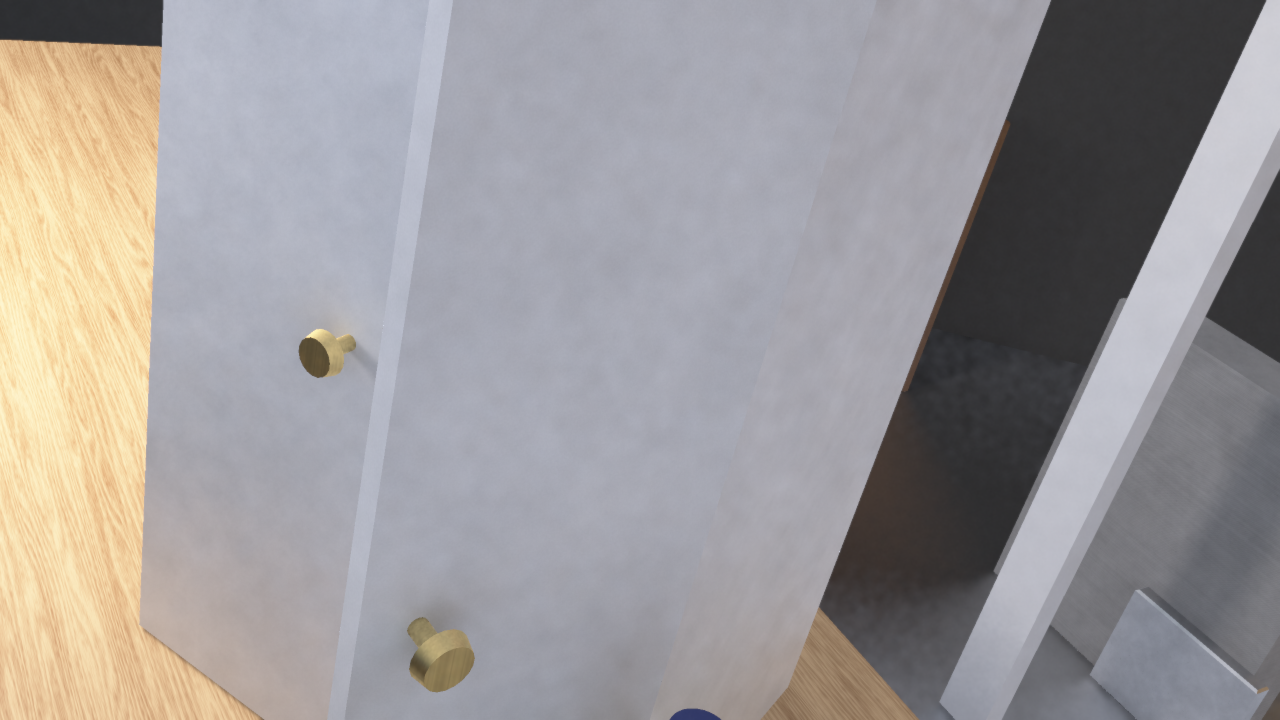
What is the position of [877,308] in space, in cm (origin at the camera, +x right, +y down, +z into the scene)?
(14.0, -3.0, 75.0)

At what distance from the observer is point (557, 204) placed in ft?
1.53

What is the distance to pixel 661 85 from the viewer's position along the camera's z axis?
466 millimetres

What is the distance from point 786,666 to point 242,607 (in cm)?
41.9

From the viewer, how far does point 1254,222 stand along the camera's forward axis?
125.18 inches

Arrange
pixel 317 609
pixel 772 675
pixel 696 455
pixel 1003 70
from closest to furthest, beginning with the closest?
pixel 696 455
pixel 1003 70
pixel 317 609
pixel 772 675

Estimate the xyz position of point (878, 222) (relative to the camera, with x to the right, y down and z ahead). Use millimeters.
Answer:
(126, -73, 671)

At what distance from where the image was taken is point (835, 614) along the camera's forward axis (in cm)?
226.3

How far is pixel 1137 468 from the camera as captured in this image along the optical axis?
7.165 feet

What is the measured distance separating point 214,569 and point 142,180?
863 mm

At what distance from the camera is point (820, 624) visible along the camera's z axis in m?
1.14

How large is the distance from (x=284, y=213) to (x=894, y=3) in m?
0.37

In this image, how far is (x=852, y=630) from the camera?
2235 millimetres

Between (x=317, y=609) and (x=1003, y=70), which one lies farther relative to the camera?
(x=317, y=609)

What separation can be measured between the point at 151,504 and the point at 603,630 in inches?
16.40

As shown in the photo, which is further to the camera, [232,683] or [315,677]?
[232,683]

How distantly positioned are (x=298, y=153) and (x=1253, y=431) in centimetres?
174.9

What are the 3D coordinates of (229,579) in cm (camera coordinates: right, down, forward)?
(-28.1, 15.0, 87.0)

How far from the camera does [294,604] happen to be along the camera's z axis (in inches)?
33.02

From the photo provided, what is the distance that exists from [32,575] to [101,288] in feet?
1.50

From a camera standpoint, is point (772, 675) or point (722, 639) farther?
point (772, 675)

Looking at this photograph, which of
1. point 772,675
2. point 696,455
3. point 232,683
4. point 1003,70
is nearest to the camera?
point 696,455

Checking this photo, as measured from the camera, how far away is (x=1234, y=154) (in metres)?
1.59
